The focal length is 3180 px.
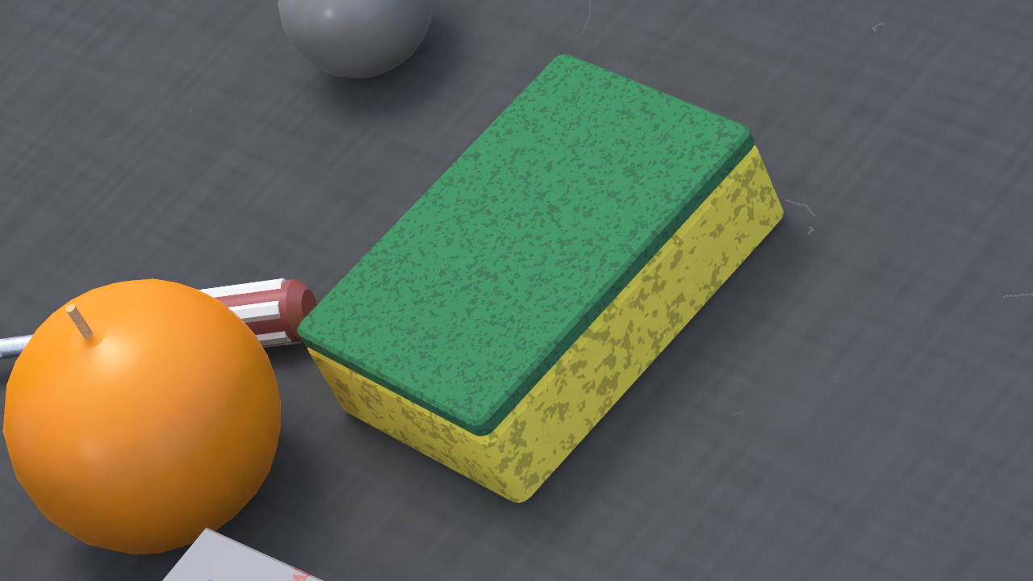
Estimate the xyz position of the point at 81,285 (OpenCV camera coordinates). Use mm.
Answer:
(-119, -1, 873)

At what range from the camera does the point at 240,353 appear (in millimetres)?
768

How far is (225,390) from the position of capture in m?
0.759

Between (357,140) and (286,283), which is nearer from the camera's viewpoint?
(286,283)

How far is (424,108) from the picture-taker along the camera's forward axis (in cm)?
87.3

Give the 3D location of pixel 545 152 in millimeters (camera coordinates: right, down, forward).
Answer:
(7, -34, 795)

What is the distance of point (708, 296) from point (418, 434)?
0.079m

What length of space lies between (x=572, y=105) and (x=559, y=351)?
0.261 feet

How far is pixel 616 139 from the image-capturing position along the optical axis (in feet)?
2.589

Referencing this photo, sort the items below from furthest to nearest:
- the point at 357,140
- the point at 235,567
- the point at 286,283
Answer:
the point at 357,140, the point at 286,283, the point at 235,567

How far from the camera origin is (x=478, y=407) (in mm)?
744

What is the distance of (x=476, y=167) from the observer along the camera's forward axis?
0.800 meters

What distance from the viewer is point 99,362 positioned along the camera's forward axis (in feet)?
2.480

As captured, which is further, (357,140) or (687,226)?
(357,140)

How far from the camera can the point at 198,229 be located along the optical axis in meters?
0.872

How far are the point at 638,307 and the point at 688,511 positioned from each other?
0.176 ft

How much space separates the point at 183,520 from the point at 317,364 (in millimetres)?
55

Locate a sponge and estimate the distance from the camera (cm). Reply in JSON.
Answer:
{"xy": [542, 273], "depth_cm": 76.6}
